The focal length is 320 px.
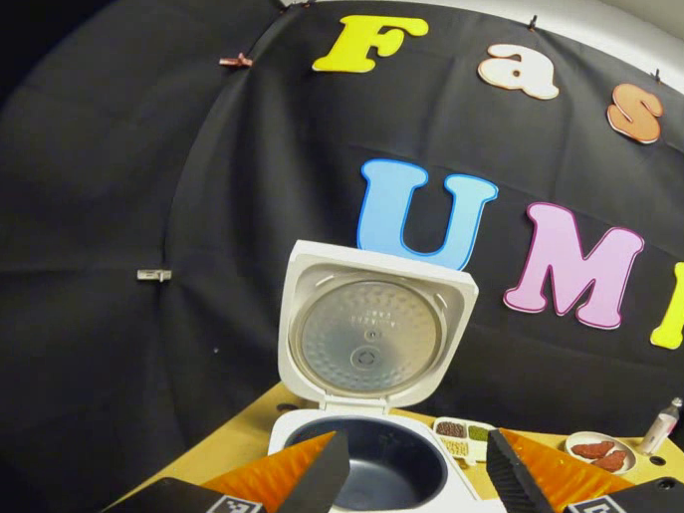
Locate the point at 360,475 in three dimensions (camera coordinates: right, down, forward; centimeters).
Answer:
(0.7, 37.1, 37.6)

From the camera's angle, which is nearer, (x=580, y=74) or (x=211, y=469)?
(x=211, y=469)

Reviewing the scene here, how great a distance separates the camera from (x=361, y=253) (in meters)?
0.35

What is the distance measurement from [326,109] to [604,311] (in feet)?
3.09

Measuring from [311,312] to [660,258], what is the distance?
0.91 metres

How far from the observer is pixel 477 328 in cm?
67.8

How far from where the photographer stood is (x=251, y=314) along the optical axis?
816 millimetres

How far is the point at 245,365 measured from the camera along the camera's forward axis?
82.2 centimetres

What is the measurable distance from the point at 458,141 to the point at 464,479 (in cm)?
76.3

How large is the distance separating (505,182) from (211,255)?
2.547 feet

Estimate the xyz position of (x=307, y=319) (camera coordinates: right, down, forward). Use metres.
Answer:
(-0.043, 0.082, 0.367)

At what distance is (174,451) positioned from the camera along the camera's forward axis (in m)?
0.76

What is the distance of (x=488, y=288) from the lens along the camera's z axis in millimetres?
672

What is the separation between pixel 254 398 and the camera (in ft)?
2.69

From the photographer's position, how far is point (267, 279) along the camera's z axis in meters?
0.81

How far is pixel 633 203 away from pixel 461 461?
85.0 cm

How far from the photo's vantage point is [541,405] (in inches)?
24.84

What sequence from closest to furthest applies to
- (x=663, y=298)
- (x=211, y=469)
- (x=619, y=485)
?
(x=619, y=485) < (x=211, y=469) < (x=663, y=298)

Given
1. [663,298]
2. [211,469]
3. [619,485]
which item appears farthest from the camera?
[663,298]

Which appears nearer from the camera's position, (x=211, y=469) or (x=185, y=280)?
(x=211, y=469)

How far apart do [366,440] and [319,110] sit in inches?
33.18

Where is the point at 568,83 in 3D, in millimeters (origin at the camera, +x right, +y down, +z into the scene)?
(577, -594, 602)
